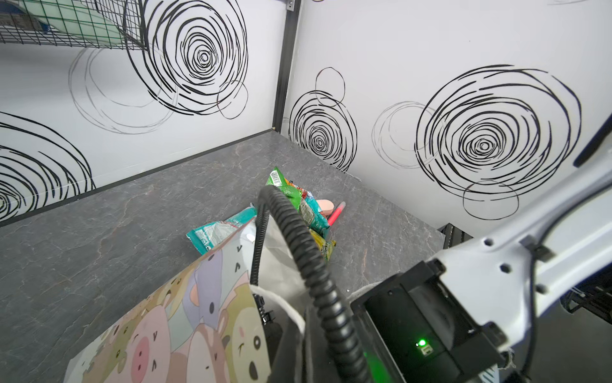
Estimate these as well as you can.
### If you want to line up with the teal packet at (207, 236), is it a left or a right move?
Left

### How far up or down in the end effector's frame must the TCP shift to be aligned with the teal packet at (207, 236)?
Down 15.5 centimetres

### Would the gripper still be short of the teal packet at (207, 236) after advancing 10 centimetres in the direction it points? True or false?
True

